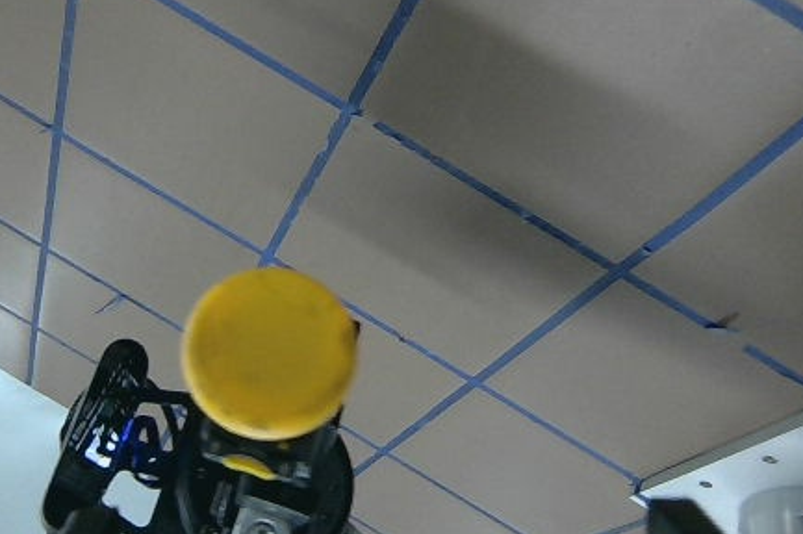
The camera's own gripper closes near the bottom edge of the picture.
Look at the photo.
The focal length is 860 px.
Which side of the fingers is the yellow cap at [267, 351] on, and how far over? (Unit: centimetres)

3.0 left

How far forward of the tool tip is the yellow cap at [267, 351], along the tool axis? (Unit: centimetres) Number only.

16.1

